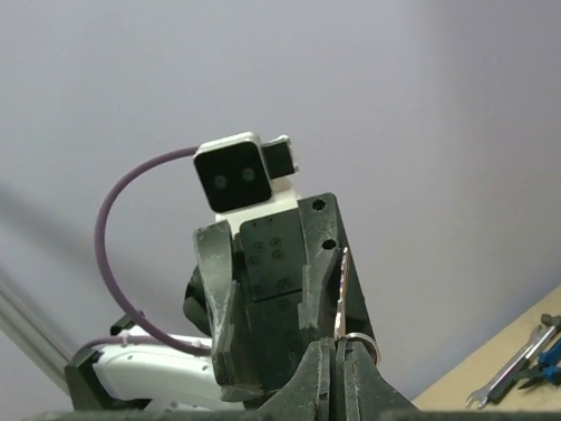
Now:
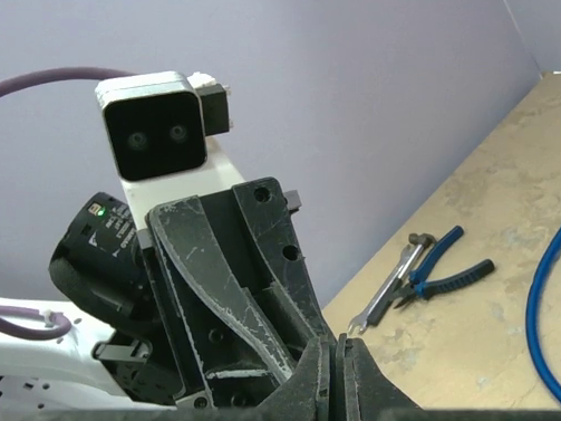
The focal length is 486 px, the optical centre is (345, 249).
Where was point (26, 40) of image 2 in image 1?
[221, 105]
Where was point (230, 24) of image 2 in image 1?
[389, 98]
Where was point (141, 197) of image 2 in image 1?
moved
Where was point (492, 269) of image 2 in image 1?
out of view
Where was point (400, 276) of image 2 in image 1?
[528, 356]
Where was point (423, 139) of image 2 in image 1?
out of view
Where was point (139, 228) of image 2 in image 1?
moved
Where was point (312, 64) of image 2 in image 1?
[461, 138]
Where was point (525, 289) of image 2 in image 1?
out of view
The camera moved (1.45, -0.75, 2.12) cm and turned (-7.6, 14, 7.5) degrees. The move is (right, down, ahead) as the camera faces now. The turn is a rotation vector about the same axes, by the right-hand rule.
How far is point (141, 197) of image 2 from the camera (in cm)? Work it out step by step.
Same point in image 1: it moved, so can't triangulate
Estimated depth ≈ 22.3 cm
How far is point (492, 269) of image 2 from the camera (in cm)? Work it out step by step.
Same point in image 1: out of view, so can't triangulate
Estimated depth ≈ 62.2 cm
